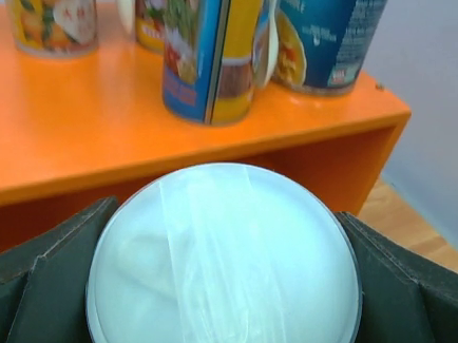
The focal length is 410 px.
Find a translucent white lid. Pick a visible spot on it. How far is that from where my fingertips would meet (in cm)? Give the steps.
Where the fingertips would meet: at (228, 215), depth ≈ 14.9 cm
Translucent white lid: at (225, 292), depth ≈ 10.7 cm
Ahead = object depth − fingertip depth = 10.7 − 14.9 = -4.2 cm
Right of the fingertips ≈ 0.0 cm
Down from the fingertips ≈ 1.5 cm
Straight-line distance = √(ahead² + right² + down²) = √((-4.2)² + 0.0² + 1.5²) = 4.5 cm
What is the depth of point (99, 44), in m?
0.343
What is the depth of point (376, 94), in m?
0.356
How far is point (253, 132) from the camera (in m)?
0.284
